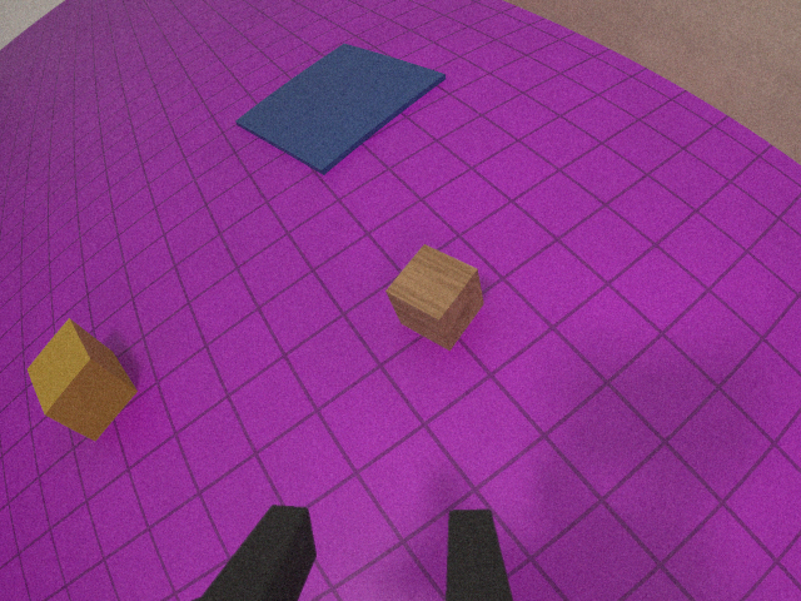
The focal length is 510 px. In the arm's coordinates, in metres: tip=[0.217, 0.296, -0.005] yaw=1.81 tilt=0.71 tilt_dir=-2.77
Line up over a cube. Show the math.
Cube: at (80, 381)
Where the gripper would land, going straight down: (450, 559)
Error right in the picture ≈ -0.167 m
Error up in the picture ≈ 0.062 m
Picture right, in the arm's axes = (cos(yaw), sin(yaw)) = (cos(1.81), sin(1.81)) = (-0.237, 0.972)
Picture up, in the arm's axes = (-sin(yaw), cos(yaw)) = (-0.972, -0.237)
Move = error right × picture right + error up × picture up = -0.167 × (-0.237, 0.972) + 0.062 × (-0.972, -0.237) = (-0.021, -0.177) m
New position = tip + move = (0.217, 0.296) + (-0.021, -0.177) = (0.196, 0.119) m
Distance to move = √((-0.021)² + (-0.177)²) = 0.178 m
Lined up to begin with (within 0.02 m)? 0.178 ≥ 0.02, so no
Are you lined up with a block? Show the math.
Block: at (437, 296)
Where the gripper would land, going straight down: (450, 559)
Error right in the picture ≈ 0.000 m
Error up in the picture ≈ 0.095 m
Picture right, in the arm's axes = (cos(yaw), sin(yaw)) = (cos(1.81), sin(1.81)) = (-0.237, 0.972)
Picture up, in the arm's axes = (-sin(yaw), cos(yaw)) = (-0.972, -0.237)
Move = error right × picture right + error up × picture up = 0.000 × (-0.237, 0.972) + 0.095 × (-0.972, -0.237) = (-0.092, -0.023) m
New position = tip + move = (0.217, 0.296) + (-0.092, -0.023) = (0.125, 0.273) m
Distance to move = √((-0.092)² + (-0.023)²) = 0.095 m
Lined up (within 0.02 m)? 0.095 ≥ 0.02, so no
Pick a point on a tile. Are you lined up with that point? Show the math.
Tile: at (337, 104)
Where the gripper would land, going straight down: (450, 559)
Error right in the picture ≈ -0.070 m
Error up in the picture ≈ 0.264 m
Picture right, in the arm's axes = (cos(yaw), sin(yaw)) = (cos(1.81), sin(1.81)) = (-0.237, 0.972)
Picture up, in the arm's axes = (-sin(yaw), cos(yaw)) = (-0.972, -0.237)
Move = error right × picture right + error up × picture up = -0.070 × (-0.237, 0.972) + 0.264 × (-0.972, -0.237) = (-0.240, -0.131) m
New position = tip + move = (0.217, 0.296) + (-0.240, -0.131) = (-0.023, 0.165) m
Distance to move = √((-0.240)² + (-0.131)²) = 0.273 m
Lined up (within 0.02 m)? 0.273 ≥ 0.02, so no
